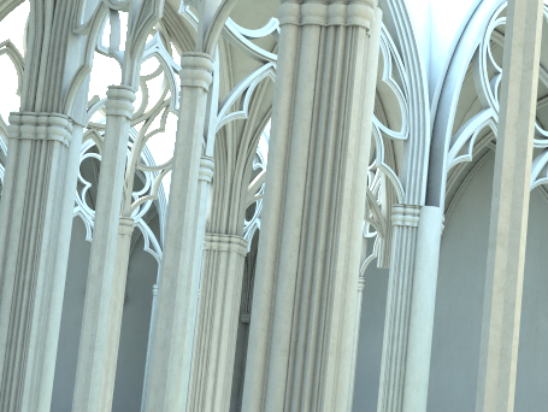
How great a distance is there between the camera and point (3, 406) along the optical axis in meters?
9.73

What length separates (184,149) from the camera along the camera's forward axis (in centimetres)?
777

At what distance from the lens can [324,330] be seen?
592 cm

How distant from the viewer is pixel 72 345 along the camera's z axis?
28449mm

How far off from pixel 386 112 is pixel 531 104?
13582 millimetres

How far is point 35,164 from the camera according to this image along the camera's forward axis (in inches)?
397

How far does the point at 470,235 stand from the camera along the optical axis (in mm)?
23789

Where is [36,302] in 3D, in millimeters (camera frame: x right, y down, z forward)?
(-2114, 879, 9823)

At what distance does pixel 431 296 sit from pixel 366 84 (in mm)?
6260

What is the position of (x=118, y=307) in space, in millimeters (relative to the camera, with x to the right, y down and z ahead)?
(-2203, 1462, 15503)

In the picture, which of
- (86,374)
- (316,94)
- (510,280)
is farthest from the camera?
(86,374)

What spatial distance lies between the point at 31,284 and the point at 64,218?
75cm

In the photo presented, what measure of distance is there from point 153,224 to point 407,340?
1842cm

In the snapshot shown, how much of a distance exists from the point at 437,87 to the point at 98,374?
6325 mm

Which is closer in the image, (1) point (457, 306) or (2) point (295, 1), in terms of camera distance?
(2) point (295, 1)

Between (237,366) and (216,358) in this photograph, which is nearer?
(216,358)

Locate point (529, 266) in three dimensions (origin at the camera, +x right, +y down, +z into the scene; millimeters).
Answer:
(5353, 1259, 22027)

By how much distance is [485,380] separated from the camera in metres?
4.70

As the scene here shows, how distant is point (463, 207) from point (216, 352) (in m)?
9.82

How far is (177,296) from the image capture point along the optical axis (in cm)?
756

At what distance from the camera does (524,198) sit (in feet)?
15.8

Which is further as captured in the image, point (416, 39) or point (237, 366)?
point (237, 366)

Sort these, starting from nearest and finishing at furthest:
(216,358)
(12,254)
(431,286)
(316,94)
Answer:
(316,94) → (12,254) → (431,286) → (216,358)
